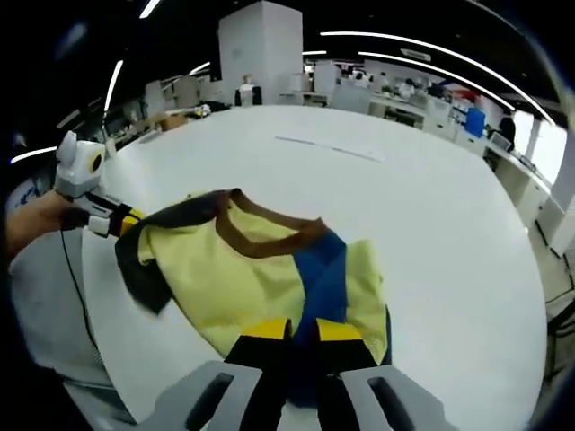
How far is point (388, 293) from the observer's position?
0.531ft

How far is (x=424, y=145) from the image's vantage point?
50.7 cm

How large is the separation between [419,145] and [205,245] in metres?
0.669

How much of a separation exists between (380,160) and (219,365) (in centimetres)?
43.8

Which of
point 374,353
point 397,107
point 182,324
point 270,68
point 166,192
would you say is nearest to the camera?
point 374,353

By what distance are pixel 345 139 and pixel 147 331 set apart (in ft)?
1.859

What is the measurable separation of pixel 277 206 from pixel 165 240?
0.153 metres

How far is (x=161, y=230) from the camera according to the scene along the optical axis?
0.611 feet

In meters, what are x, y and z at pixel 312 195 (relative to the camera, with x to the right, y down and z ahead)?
(0.022, -0.052, 0.277)

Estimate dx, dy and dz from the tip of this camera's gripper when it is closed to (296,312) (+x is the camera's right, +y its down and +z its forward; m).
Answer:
(-0.012, 0.005, 0.005)

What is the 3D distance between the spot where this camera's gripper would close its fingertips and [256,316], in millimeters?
49

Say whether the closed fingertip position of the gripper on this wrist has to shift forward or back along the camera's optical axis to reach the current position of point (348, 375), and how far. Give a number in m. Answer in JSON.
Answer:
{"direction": "back", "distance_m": 0.074}

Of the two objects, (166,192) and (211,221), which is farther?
(166,192)

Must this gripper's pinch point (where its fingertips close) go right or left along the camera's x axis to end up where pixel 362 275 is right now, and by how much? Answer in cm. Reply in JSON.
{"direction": "right", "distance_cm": 4.2}

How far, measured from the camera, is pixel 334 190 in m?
0.286

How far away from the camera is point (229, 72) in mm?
2192

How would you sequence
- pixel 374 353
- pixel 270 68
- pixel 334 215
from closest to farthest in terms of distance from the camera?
pixel 374 353
pixel 334 215
pixel 270 68

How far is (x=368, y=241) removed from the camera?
167 mm

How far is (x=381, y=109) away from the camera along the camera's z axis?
3185 millimetres

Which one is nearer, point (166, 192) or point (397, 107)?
point (166, 192)

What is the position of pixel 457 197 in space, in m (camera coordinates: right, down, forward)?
(0.323, -0.065, 0.280)

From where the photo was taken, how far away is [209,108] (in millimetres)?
1091

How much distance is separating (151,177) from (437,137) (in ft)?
3.578

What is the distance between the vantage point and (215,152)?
1.457ft

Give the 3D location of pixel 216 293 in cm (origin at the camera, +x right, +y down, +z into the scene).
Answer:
(-7.0, 5.5, 15.0)

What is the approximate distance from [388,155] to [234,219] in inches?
15.37

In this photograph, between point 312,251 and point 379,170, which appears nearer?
point 312,251
